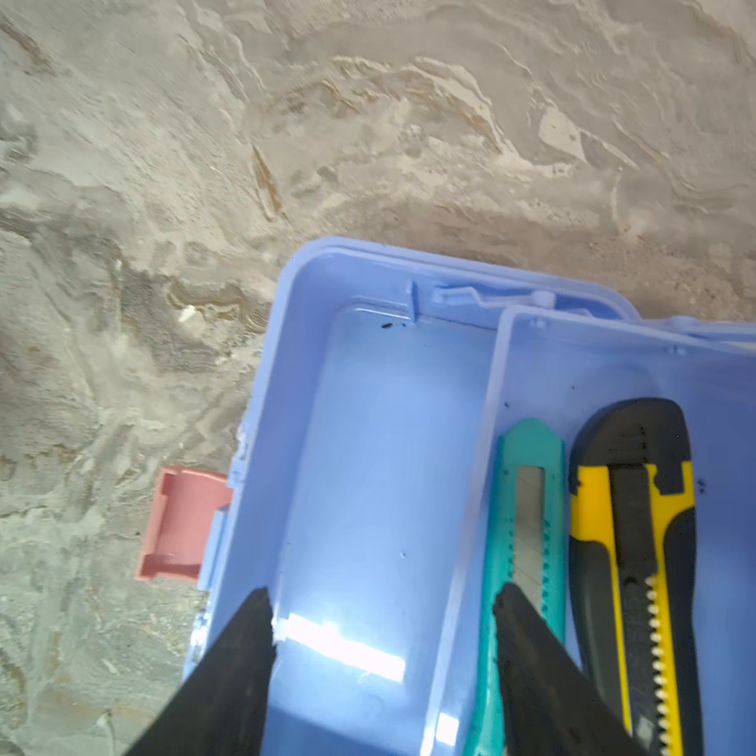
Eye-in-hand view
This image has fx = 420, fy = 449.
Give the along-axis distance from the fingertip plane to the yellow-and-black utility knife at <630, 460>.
5.2 centimetres.
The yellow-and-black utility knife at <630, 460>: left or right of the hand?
Right.
